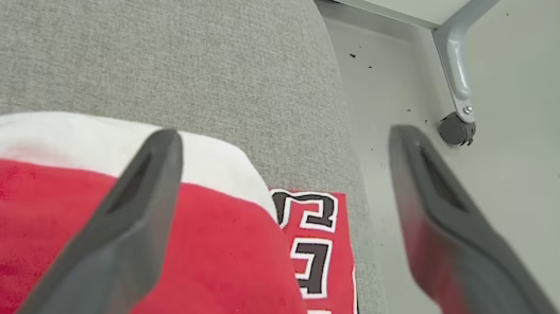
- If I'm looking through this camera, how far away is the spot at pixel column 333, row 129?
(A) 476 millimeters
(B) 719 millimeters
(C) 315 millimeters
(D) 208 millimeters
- (C) 315 millimeters
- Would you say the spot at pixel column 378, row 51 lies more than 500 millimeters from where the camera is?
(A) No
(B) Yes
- (B) Yes
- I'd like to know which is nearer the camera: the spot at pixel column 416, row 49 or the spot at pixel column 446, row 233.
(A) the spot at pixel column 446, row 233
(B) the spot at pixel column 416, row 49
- (A) the spot at pixel column 446, row 233
